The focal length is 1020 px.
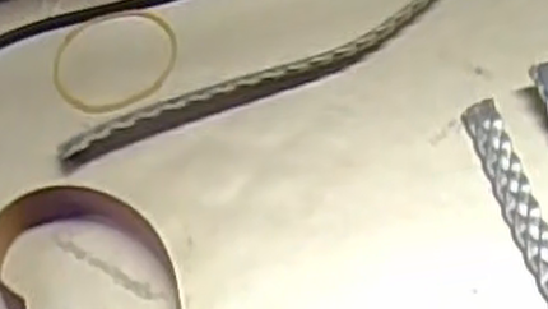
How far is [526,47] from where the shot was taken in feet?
1.30

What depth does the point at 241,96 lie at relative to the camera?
378 millimetres

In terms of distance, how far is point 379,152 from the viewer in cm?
37.4

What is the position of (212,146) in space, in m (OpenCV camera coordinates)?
(-0.022, -0.003, 0.375)

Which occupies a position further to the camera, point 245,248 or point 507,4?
point 507,4

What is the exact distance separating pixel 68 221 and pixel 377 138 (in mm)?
115

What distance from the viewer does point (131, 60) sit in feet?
1.29

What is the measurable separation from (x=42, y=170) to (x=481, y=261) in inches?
6.26

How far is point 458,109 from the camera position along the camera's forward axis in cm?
38.2

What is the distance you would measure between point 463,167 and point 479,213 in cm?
1.9

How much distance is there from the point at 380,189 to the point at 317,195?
23mm

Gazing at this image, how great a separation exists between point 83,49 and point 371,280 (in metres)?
0.14

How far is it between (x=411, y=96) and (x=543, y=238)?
2.97 inches

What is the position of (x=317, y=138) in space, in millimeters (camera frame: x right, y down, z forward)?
(16, -6, 377)

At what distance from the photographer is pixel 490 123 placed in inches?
14.73

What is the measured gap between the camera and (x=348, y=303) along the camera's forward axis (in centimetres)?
34.6

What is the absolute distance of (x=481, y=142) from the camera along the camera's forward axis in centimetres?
37.2

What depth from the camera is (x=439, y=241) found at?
0.36 meters

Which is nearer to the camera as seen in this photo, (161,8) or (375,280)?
(375,280)

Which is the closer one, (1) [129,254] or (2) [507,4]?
(1) [129,254]

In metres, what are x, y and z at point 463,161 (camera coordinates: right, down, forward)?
(0.069, 0.002, 0.370)
